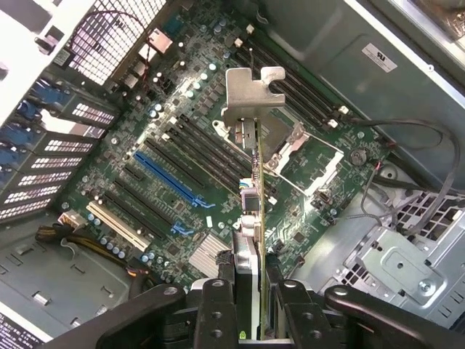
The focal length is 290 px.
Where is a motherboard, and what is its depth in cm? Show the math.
Location: (155, 195)
Endpoints: (123, 91), (314, 243)
Apparent size = sqrt((314 - 123)**2 + (243 - 91)**2) = 244 px
Physical size ~ 29.5 cm
Depth = focal length * physical size / apparent size = 290 * 29.5 / 244 = 35.1 cm
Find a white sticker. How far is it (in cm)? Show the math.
Location: (375, 54)
Endpoints: (366, 46), (392, 69)
Apparent size = sqrt((392 - 366)**2 + (69 - 46)**2) = 35 px
Physical size ~ 2.9 cm
Depth = focal length * physical size / apparent size = 290 * 2.9 / 35 = 24.0 cm
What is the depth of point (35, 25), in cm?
34.1
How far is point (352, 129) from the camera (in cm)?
35.1
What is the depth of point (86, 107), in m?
0.263
